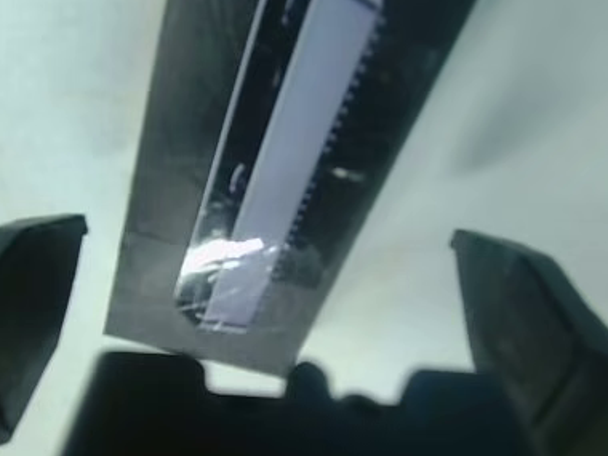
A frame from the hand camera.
pixel (x=344, y=21) or pixel (x=82, y=26) in front: pixel (x=344, y=21)
pixel (x=53, y=165) camera range: 134 millimeters
nearest to cam (pixel (x=344, y=277)|pixel (x=116, y=135)): pixel (x=116, y=135)
pixel (x=340, y=370) or pixel (x=232, y=170) nearer camera: pixel (x=232, y=170)
spatial distance pixel (x=340, y=370) to pixel (x=232, y=170): 101 millimeters
straight-line distance pixel (x=53, y=165) to pixel (x=344, y=21): 91 millimeters
